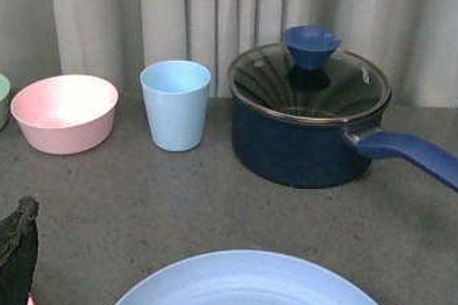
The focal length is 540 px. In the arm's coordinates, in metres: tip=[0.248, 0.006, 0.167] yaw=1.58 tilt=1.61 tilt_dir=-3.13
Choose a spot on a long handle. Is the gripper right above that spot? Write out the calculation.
Long handle: pixel (377, 145)
Where the gripper would land: below the picture
Gap right in the picture ~ 0.130 m
Gap up in the picture ~ 0.322 m
Picture right, in the arm's axes = (cos(yaw), sin(yaw)) = (cos(1.58), sin(1.58)) = (-0.009, 1.000)
Picture up, in the arm's axes = (-sin(yaw), cos(yaw)) = (-1.000, -0.009)
Move = gap right * picture right + gap up * picture up = 0.130 * (-0.009, 1.000) + 0.322 * (-1.000, -0.009) = (-0.323, 0.127) m
Goal = tip + move = (0.248, 0.006) + (-0.323, 0.127) = (-0.075, 0.133) m
Distance to move = sqrt((-0.323)**2 + 0.127**2) = 0.347 m
Lined up (within 0.02 m)? 0.347 >= 0.02, so no
